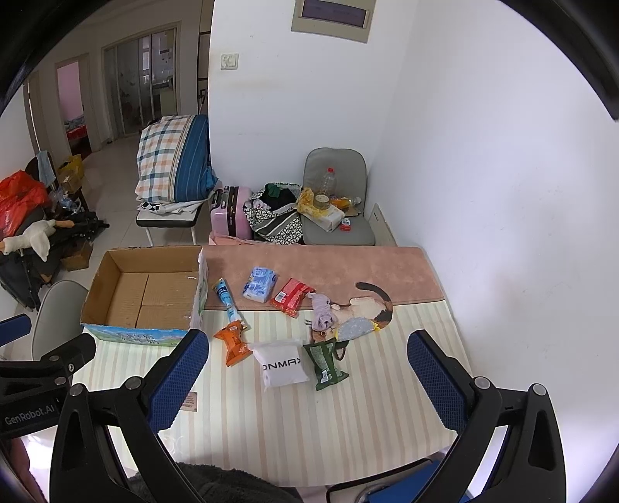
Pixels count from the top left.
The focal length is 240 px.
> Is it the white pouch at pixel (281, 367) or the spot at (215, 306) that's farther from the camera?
spot at (215, 306)
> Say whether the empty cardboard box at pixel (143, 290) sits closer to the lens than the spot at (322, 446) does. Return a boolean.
false
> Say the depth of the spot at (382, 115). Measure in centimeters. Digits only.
111.5
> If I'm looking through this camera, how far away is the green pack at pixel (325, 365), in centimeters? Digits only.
52.3
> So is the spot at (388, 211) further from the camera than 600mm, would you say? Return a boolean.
true
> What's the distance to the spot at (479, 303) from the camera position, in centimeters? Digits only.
58.4
